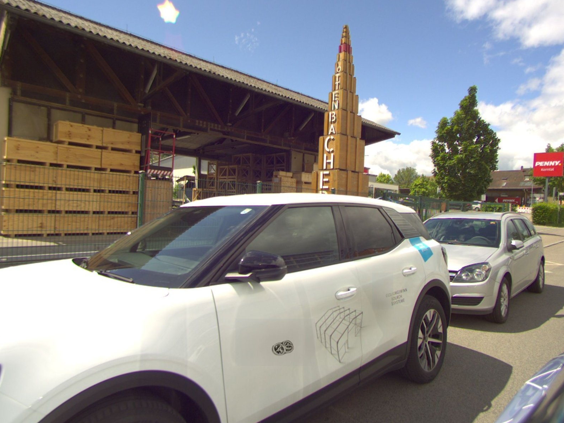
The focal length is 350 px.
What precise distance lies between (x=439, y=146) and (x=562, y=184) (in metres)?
22.1

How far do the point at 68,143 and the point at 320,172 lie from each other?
8.61 meters

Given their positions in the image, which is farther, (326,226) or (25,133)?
(25,133)

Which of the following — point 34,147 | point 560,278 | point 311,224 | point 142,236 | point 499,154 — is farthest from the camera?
point 499,154

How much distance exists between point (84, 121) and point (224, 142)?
1202 centimetres

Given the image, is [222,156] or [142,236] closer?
[142,236]

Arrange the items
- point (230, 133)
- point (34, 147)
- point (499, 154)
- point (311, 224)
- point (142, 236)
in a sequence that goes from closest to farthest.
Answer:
point (311, 224) < point (142, 236) < point (34, 147) < point (230, 133) < point (499, 154)

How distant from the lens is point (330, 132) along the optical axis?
10453 mm

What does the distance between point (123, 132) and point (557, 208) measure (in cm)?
3451

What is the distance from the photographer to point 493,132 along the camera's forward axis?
76.9 ft

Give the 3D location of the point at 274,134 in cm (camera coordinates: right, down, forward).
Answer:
(-40, -385, 1839)

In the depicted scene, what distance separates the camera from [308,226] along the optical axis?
2.63 metres

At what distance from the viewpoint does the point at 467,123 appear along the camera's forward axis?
2342 centimetres

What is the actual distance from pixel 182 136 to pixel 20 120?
13.2 m

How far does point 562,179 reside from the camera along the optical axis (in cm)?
3745

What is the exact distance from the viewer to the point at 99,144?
38.3 feet

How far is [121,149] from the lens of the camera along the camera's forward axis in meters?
12.8

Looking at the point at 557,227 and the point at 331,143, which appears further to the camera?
the point at 557,227

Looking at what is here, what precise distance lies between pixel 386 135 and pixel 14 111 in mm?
17476

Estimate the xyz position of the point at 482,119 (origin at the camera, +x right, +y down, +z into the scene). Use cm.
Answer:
(1267, -565, 2344)

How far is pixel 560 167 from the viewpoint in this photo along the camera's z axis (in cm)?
3149

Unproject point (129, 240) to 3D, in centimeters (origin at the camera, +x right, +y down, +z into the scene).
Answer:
(-109, 20, 244)

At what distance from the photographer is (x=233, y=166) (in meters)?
26.0
